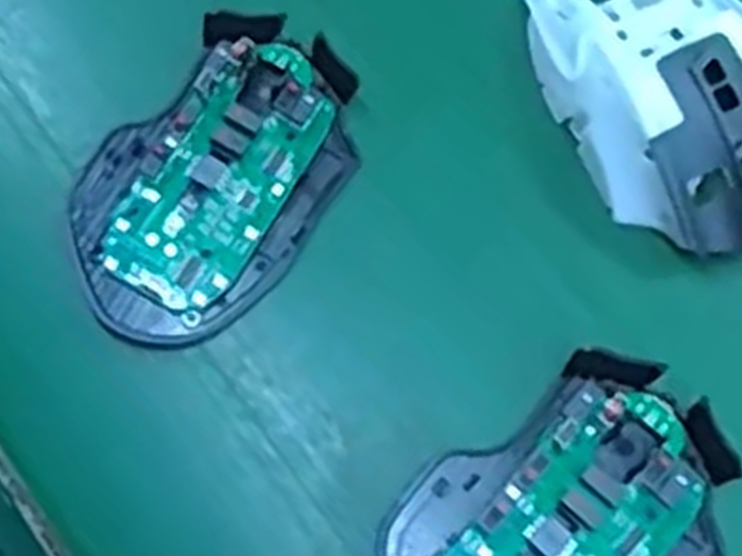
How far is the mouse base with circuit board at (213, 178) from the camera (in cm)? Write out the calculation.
Opposite edges: (329, 43), (99, 322)
True size ≈ 12.0 cm
Size in the image = √((329 − 99)² + (322 − 43)²) = 362 px
Focal length ≈ 1170 px
Distance from the camera = focal length × true size / size in the image = 1170 × 12.0 / 362 = 38.8 cm
